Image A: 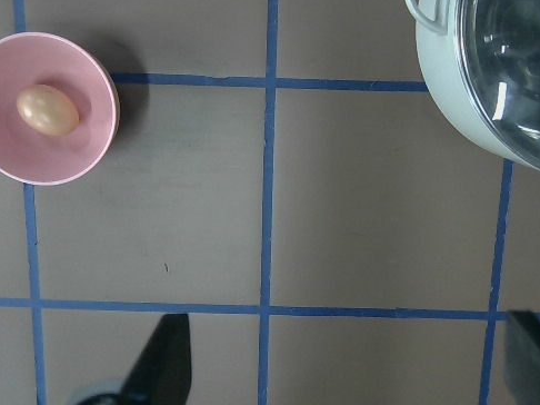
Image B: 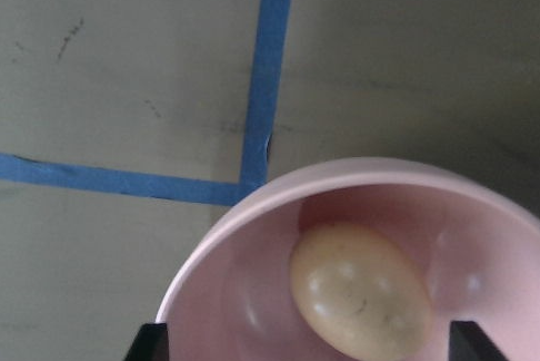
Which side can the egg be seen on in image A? left
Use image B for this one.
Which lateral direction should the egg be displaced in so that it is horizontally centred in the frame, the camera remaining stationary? left
